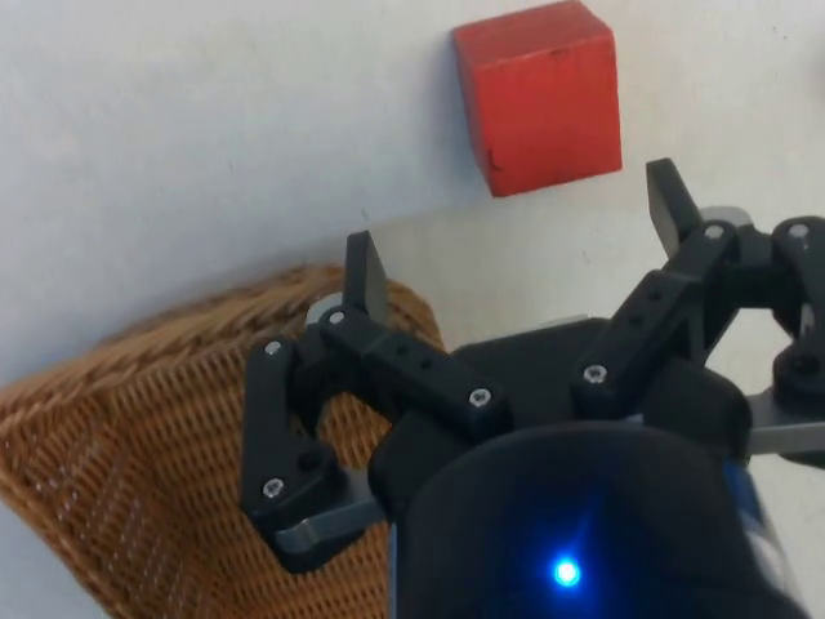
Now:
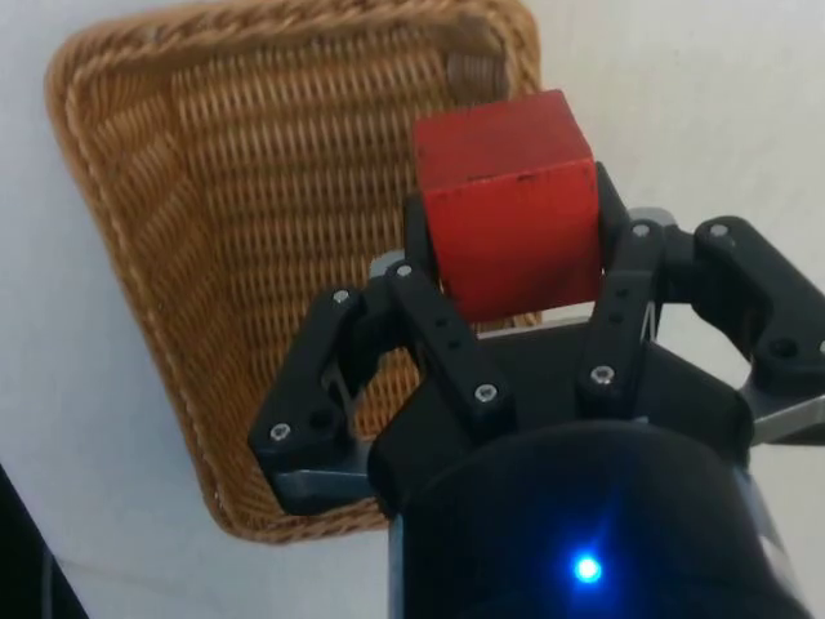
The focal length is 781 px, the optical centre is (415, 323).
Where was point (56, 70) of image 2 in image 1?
out of view
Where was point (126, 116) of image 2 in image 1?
[57, 433]
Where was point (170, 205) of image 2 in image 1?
[119, 493]
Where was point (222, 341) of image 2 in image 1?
[199, 589]
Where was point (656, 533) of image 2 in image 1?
on the gripper
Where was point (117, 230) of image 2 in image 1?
[67, 546]
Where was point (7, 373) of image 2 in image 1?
out of view
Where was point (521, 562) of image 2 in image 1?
on the gripper
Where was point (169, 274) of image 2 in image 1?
[130, 557]
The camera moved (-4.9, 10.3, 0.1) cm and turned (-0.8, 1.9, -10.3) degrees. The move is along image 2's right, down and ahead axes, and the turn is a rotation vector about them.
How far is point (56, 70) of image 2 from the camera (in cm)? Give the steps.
In image 1: out of view, so can't triangulate
Depth by eye ≈ 30.0 cm
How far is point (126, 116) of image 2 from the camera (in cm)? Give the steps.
In image 1: (57, 433)
Lens distortion: small
Corrected for the turn = (57, 433) rotated by (0.8, -1.9, 10.3) degrees = (13, 355)
Shift in y = 355 - 116 = 239 px
Pixels from centre = 355 - 323 = 32 px
Depth = (focal length × move down - pixels from centre × move ahead) / shift = (781 × 10.3 - 32 × 0.1) / 239 = (8044.3 - 3.2) / 239 = 8041.1 / 239 = 33.6 cm
